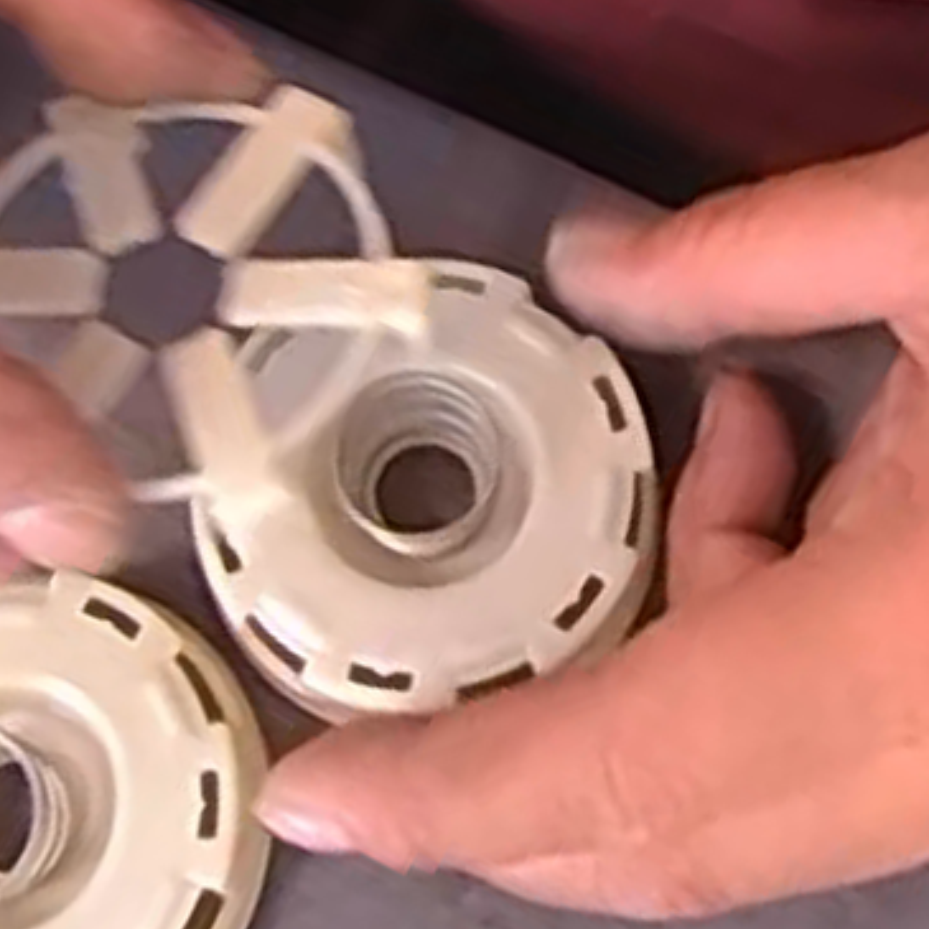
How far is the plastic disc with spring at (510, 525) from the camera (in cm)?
26.6
